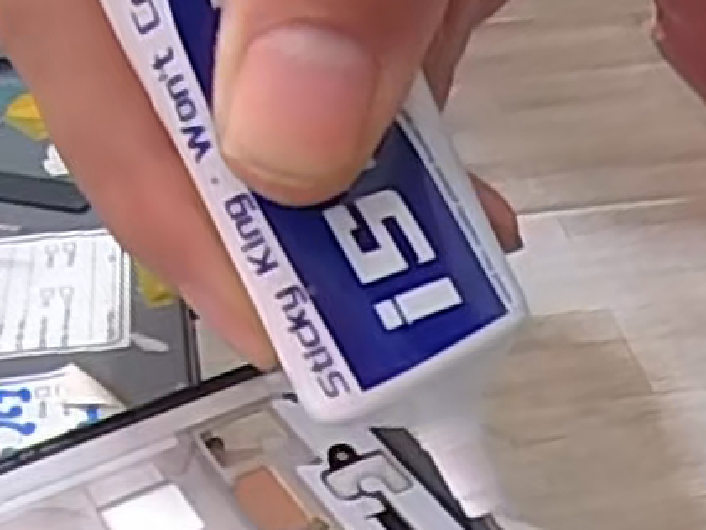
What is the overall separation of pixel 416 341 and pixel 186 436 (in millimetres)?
47

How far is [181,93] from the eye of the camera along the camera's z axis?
132 millimetres

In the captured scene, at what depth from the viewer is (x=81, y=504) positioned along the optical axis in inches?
6.04

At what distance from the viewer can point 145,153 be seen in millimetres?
141

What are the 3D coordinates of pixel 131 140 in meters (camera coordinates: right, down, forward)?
(-0.027, -0.015, 0.142)

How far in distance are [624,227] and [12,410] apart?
1.393 meters

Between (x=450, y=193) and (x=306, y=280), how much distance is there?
0.021m

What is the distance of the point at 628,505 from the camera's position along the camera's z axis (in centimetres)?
114.3

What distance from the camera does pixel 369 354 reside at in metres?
0.134

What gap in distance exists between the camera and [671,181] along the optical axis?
162.9cm

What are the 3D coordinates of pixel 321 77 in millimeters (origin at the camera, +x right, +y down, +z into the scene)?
(-3, -20, 126)

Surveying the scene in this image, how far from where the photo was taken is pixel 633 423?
1.242 metres

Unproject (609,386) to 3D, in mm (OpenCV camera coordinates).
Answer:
(272, 130, 1283)

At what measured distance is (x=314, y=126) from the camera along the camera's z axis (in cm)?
12.6

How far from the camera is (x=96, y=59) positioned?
0.461 feet
